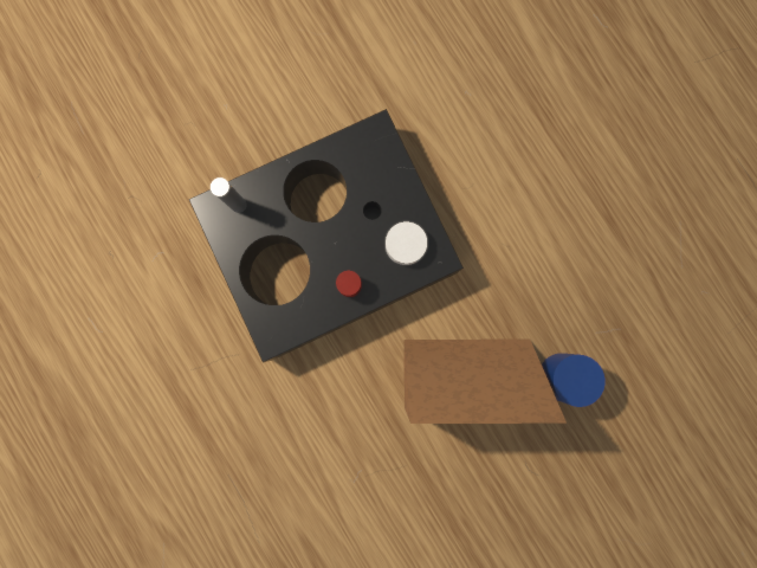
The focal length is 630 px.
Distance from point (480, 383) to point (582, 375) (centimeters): 5.6 cm
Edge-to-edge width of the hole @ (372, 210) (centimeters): 1.0 cm
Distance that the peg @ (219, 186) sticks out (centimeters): 4.2 cm
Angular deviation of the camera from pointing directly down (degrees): 5°
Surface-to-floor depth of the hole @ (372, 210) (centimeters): 1.6 cm
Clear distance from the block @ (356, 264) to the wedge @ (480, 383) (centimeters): 2.2 cm
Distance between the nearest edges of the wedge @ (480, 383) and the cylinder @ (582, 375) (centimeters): 0.4 cm
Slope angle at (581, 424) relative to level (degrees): 0°
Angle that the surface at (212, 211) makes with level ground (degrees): 0°
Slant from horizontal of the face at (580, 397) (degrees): 0°
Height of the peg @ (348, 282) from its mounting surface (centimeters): 1.6 cm
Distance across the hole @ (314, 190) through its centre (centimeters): 3.5 cm
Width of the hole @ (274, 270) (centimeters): 3.8 cm
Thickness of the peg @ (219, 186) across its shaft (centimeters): 0.9 cm
